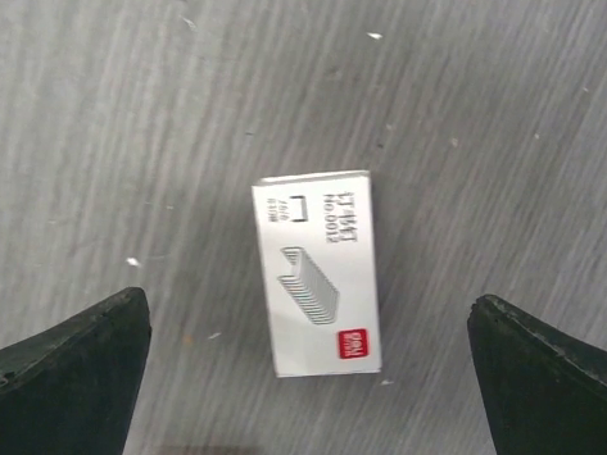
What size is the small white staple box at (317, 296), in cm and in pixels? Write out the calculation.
True size ≈ 5.5 cm
Edge pixels: (310, 175), (323, 373)
Size in pixels = √((323 − 310)² + (373 − 175)²) = 198 px
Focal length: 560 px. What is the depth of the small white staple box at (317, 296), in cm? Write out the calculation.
Depth = focal length × true size ÷ size in pixels = 560 × 5.5 ÷ 198 = 15.6 cm
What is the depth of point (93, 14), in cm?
14.7
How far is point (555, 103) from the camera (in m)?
0.154
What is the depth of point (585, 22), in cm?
14.9
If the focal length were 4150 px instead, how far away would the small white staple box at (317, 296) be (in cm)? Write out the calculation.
Depth = focal length × true size ÷ size in pixels = 4150 × 5.5 ÷ 198 = 115.3 cm
